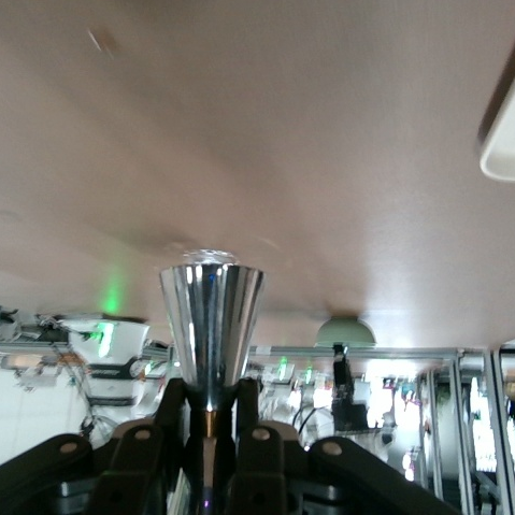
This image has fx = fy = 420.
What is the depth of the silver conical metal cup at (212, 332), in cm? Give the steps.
Actual size ≈ 5.1 cm
Endpoints: (212, 263), (212, 410)
Size in pixels = 410 - 263 = 147 px
Distance = focal length * actual size / size in pixels = 420 * 5.1 / 147 = 14.6 cm
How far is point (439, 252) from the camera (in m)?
0.444
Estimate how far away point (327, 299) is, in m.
0.715
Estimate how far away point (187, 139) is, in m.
0.255
